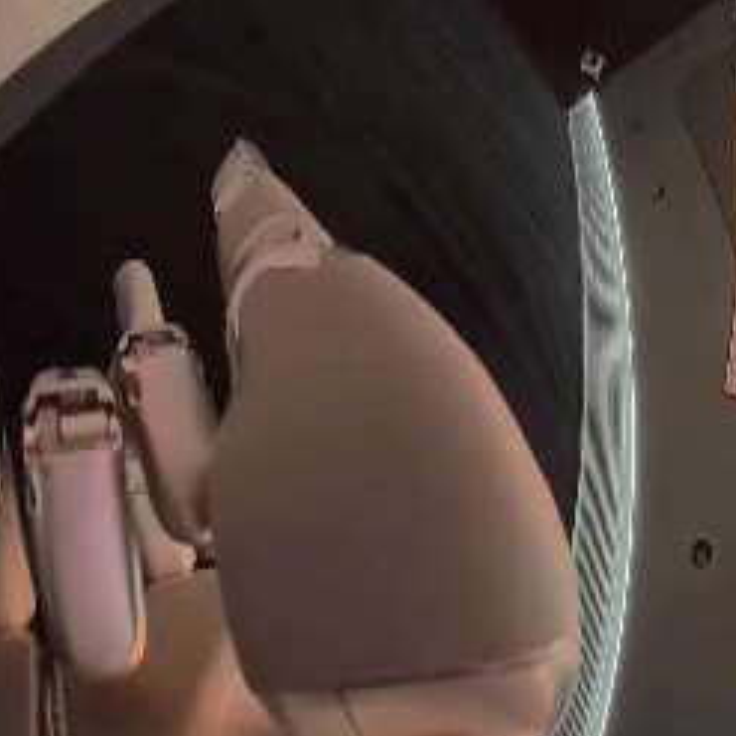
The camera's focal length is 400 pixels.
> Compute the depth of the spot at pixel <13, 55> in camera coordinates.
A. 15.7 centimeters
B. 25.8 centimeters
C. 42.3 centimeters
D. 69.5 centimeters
A.
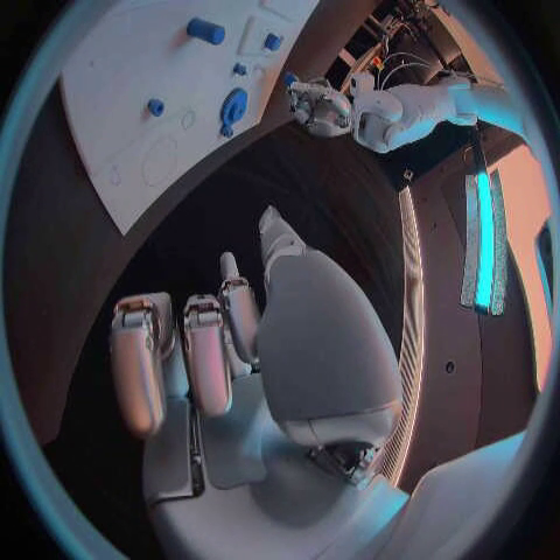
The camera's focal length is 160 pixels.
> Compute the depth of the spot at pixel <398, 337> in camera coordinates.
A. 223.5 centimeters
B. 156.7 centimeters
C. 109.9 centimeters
C.
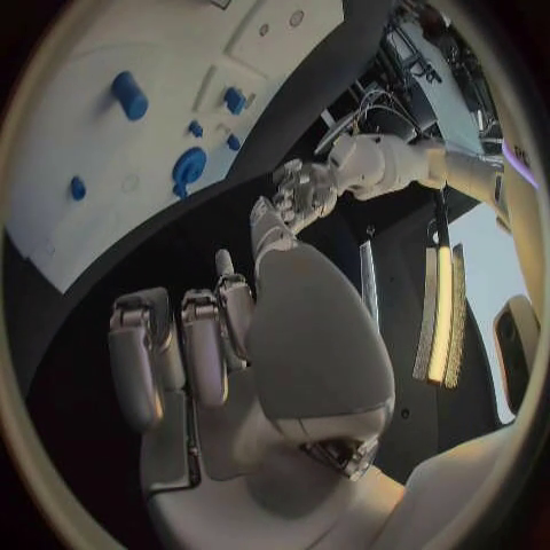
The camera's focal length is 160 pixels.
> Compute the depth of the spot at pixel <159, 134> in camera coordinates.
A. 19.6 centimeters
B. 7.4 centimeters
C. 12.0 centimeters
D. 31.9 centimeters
C.
